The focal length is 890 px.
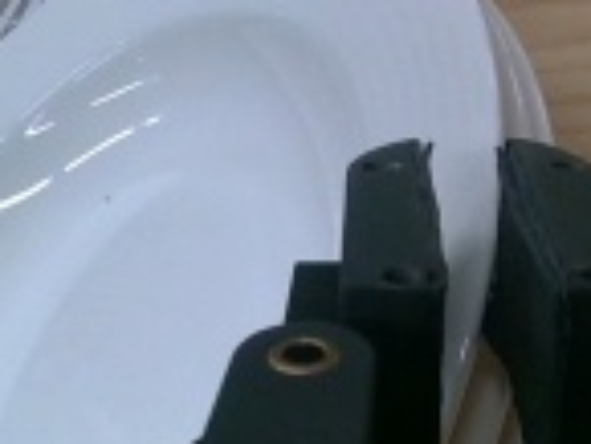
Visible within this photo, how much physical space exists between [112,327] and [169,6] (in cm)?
7.7

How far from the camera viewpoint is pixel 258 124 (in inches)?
7.86

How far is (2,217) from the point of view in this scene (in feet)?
0.786

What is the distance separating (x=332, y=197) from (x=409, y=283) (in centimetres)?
10.2

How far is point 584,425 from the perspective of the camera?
7.6 cm

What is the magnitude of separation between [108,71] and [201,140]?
0.033 m

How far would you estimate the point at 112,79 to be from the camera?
0.741 ft

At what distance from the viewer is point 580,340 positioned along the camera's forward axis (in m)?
0.074

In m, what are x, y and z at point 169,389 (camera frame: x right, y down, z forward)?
(-0.026, 0.035, 0.192)

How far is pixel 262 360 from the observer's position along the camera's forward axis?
0.234ft

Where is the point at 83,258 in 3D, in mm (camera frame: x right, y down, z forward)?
(-52, 9, 230)

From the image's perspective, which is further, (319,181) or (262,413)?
(319,181)

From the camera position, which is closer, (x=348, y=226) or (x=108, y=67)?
(x=348, y=226)

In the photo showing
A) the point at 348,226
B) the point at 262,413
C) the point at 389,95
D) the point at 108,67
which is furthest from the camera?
the point at 108,67

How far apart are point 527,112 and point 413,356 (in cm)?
5.4

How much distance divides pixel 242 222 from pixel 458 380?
0.110 metres

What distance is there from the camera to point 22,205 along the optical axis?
0.783 feet

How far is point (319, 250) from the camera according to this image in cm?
17.7

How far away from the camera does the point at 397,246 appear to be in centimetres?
8.3

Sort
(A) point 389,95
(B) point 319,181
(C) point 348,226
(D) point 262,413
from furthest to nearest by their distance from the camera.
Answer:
(B) point 319,181 → (A) point 389,95 → (C) point 348,226 → (D) point 262,413

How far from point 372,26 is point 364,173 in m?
0.067

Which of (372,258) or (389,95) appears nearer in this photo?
(372,258)

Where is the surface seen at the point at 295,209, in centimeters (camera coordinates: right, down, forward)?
(0.0, -0.3, 18.5)
